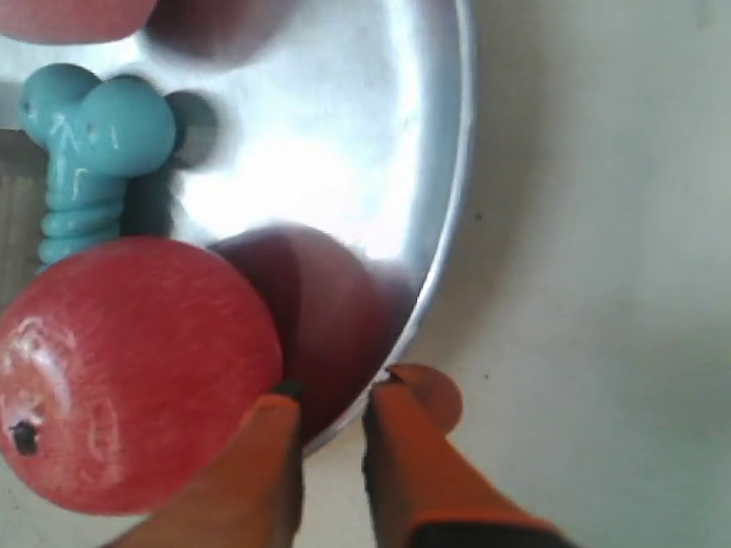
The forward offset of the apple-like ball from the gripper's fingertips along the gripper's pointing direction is 0.027 meters.
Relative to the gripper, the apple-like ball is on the left.
